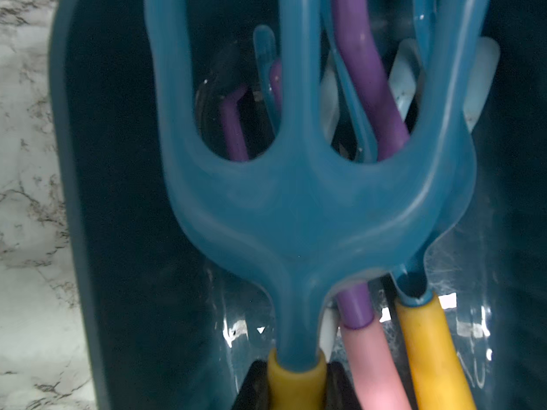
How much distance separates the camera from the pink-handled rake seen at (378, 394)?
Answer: approx. 11.1cm
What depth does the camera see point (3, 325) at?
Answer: approx. 18.1cm
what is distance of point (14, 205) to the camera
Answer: approx. 17.2cm
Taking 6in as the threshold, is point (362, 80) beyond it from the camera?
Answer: no
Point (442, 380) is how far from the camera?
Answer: approx. 10.9cm
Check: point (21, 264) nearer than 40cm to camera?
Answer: yes
